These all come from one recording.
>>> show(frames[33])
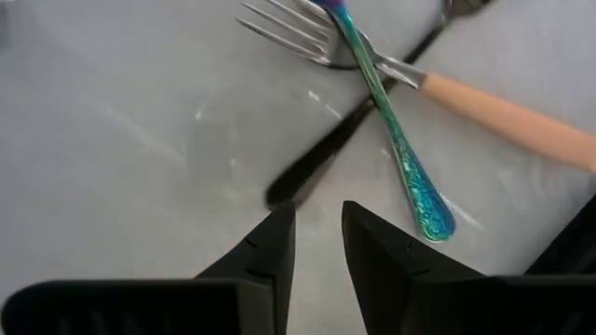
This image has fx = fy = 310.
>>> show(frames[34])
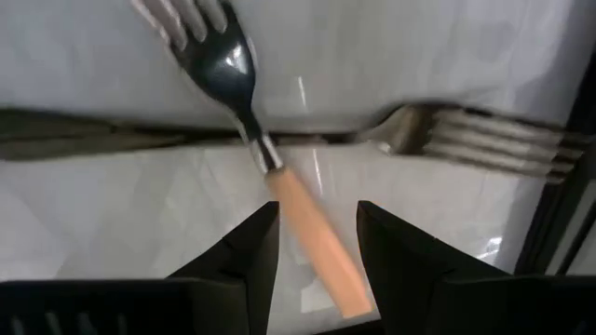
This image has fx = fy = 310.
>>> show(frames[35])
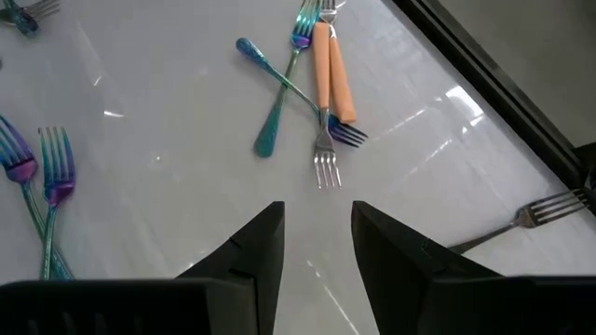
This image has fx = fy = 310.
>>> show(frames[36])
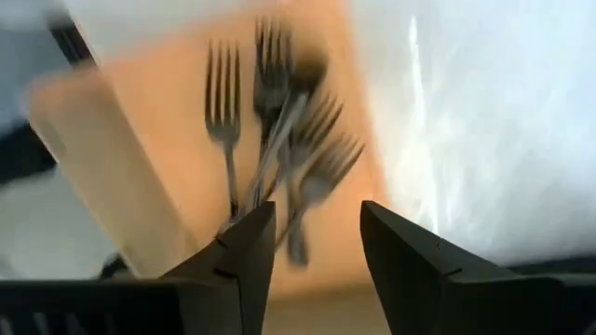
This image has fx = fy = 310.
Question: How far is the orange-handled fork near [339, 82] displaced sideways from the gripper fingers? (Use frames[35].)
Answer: Right by 35 mm.

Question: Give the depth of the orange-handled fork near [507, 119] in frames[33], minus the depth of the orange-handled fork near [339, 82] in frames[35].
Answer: -172 mm.

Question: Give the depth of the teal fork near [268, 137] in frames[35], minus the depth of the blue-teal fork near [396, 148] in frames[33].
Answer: 146 mm.

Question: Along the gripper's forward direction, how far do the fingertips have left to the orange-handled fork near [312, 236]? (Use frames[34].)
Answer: 32 mm.

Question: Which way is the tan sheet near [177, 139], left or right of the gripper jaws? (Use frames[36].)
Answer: Left.

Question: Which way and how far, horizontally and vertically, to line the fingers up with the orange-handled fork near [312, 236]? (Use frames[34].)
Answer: Left by 3 mm; down by 29 mm.

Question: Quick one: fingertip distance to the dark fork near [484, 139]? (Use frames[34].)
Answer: 83 mm.

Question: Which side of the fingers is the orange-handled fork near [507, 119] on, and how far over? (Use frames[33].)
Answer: Right by 103 mm.

